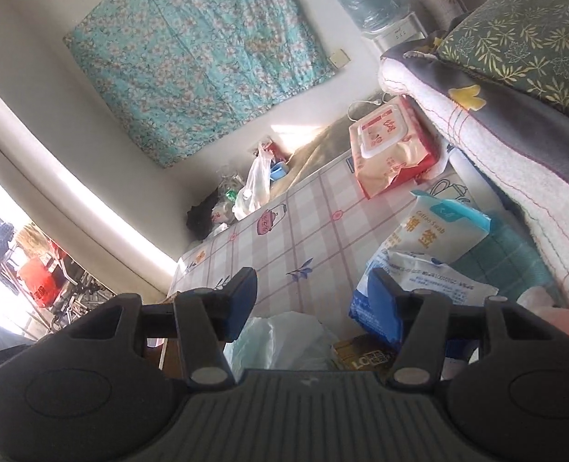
Question: The spot at pixel x=538, y=266 — depth? (in feet)
Answer: About 0.8 ft.

Question: The spot at pixel x=88, y=296 — depth? (in feet)
Answer: About 6.3 ft.

Question: The spot at pixel x=200, y=239 — depth? (in feet)
Answer: About 6.8 ft.

Question: The spot at pixel x=47, y=316 — depth? (in feet)
Answer: About 6.9 ft.

Question: The spot at pixel x=333, y=79 — depth? (in feet)
Answer: About 5.9 ft.

Question: The spot at pixel x=142, y=9 — depth? (in feet)
Answer: About 5.0 ft.

Question: how far the spot at pixel x=142, y=9 from the spot at pixel x=47, y=316
(in feet)
Answer: About 7.3 ft.

Question: How far do you reckon the spot at pixel x=333, y=79 is from the spot at pixel x=504, y=420? (in feet)
Answer: About 6.5 ft.

